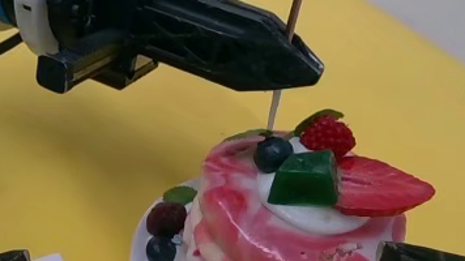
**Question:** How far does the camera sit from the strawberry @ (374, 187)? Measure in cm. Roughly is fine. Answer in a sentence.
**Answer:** The strawberry @ (374, 187) is at a depth of 18 cm.

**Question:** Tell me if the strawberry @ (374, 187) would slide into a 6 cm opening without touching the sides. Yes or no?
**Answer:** Yes.

